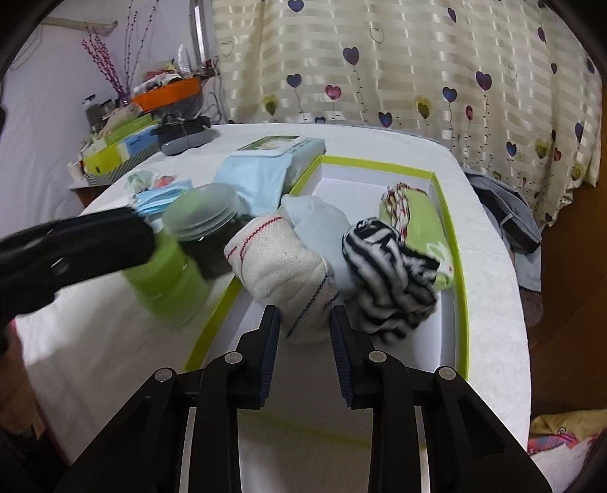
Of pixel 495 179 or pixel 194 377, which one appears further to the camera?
pixel 495 179

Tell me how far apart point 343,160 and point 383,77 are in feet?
1.52

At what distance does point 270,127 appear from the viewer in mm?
521

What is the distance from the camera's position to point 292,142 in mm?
245

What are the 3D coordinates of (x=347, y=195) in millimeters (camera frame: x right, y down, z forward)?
(55, -70, 271)

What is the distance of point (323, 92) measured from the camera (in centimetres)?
59.0

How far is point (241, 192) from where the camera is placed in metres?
0.22

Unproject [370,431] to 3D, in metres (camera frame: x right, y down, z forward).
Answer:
(0.040, 0.104, 0.103)

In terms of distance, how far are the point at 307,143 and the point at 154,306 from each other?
238 millimetres

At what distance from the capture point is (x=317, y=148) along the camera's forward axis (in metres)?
0.28

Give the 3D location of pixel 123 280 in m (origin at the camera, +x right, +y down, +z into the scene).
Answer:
(-0.199, 0.030, 0.203)

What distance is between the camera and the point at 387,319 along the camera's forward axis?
0.12 metres

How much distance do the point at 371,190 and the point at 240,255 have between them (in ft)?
0.67

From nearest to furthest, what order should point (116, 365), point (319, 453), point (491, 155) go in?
point (319, 453) < point (116, 365) < point (491, 155)

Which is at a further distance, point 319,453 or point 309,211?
point 309,211

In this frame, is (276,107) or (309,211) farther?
(276,107)

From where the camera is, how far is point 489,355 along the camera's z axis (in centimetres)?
12.1

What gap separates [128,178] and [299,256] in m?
0.37

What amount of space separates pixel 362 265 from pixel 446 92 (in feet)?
2.21

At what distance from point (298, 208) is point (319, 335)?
0.09 meters

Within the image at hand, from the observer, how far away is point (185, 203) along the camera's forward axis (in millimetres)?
186

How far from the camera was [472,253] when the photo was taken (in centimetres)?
19.4

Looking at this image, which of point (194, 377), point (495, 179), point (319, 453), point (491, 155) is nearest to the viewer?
point (194, 377)
